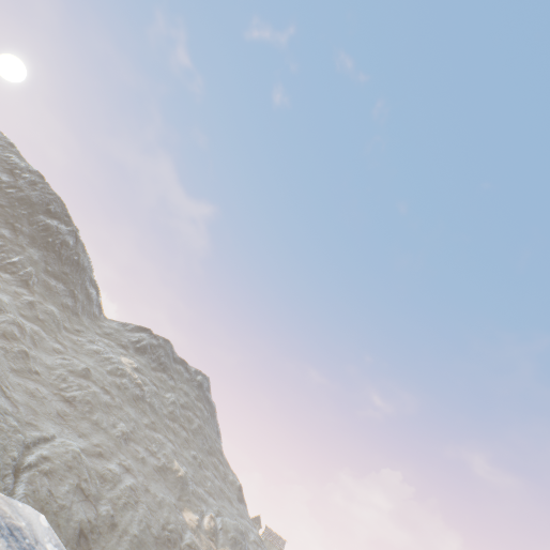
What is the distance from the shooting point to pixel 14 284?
6476 centimetres

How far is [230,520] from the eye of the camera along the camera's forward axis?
60.1 m

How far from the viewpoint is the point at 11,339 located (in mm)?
47169

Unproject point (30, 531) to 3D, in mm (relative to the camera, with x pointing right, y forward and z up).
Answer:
(-8543, 12118, -9034)

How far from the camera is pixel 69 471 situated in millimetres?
33223

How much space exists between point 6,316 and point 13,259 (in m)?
23.3

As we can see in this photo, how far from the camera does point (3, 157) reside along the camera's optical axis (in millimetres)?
81489

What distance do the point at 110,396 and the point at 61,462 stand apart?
28.6m

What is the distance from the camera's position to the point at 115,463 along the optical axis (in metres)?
43.5

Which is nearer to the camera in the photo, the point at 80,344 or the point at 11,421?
the point at 11,421

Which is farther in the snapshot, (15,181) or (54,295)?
(15,181)

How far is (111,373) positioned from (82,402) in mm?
19980

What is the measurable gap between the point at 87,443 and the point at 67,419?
4054 millimetres

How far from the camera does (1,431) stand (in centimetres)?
2897

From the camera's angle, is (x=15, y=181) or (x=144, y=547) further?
(x=15, y=181)

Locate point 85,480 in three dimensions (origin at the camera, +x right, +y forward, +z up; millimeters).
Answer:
(-18805, 34279, -20620)

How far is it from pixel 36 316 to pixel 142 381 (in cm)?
2764

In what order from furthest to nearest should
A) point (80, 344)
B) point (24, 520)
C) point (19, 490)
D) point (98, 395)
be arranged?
point (80, 344) → point (98, 395) → point (19, 490) → point (24, 520)

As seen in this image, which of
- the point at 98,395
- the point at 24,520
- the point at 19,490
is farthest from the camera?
the point at 98,395

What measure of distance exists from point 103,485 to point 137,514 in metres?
4.93

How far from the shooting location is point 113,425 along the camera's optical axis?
52.6m

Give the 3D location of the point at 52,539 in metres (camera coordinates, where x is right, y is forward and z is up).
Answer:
(-8.47, 13.18, -10.19)

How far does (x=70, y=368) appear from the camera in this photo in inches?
2208
